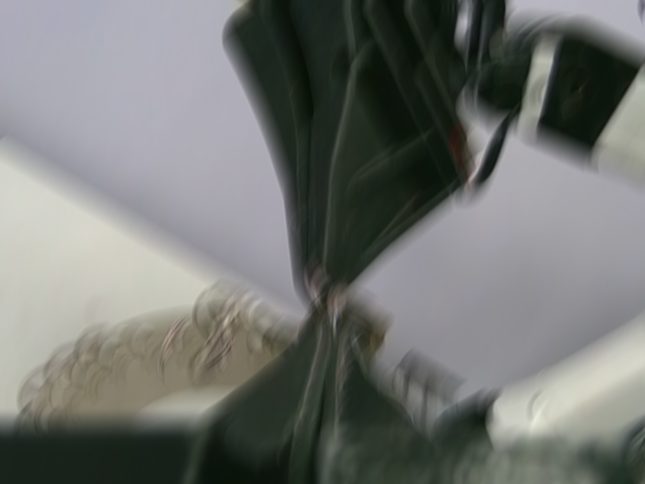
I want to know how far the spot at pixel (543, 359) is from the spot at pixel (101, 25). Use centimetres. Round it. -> 72 centimetres
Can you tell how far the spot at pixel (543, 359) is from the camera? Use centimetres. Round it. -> 72 centimetres
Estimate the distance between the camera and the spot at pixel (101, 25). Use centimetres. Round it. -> 71 centimetres
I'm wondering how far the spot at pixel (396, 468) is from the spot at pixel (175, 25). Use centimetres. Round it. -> 74 centimetres
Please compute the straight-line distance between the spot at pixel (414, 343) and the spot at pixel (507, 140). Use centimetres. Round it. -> 30 centimetres
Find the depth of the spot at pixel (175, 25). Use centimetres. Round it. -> 69 centimetres
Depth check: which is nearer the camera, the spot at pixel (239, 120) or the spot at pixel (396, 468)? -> the spot at pixel (396, 468)
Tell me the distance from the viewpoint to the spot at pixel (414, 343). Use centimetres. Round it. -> 75 centimetres
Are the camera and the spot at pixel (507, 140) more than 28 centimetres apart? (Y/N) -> Y
